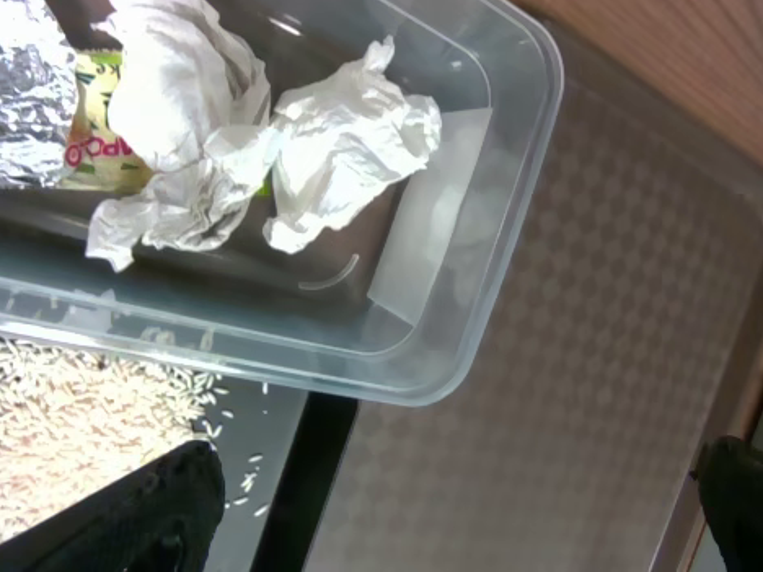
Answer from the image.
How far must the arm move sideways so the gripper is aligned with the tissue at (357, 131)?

Best guess: 34 mm to the left.

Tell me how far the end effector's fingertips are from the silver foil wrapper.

198 mm in a straight line.

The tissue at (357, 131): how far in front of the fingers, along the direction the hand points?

Estimated 118 mm.

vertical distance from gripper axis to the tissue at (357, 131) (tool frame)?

Looks like 37 mm up.

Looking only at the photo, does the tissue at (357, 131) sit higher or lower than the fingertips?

The tissue at (357, 131) is higher in the photo.

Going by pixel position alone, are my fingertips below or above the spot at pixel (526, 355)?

The fingertips appear below the spot at pixel (526, 355) in the picture.

